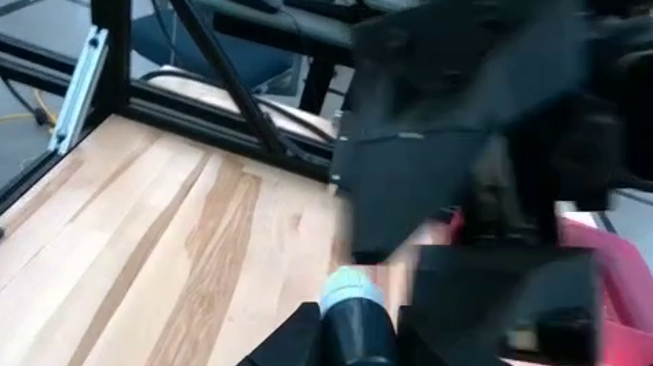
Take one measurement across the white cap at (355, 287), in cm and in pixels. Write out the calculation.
Actual span ≈ 1.3 cm
Endpoints: (323, 292), (375, 285)
Span in the image = sqrt((375 - 323)^2 + (292 - 285)^2) = 52 px
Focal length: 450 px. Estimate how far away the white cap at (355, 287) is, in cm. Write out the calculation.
Depth = focal length * actual span / span in the image = 450 * 1.3 / 52 = 11.2 cm
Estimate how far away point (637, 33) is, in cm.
13.3
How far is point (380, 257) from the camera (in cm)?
8.8
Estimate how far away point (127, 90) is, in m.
0.587
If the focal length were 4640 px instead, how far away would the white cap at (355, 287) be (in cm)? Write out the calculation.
Depth = focal length * actual span / span in the image = 4640 * 1.3 / 52 = 116.0 cm
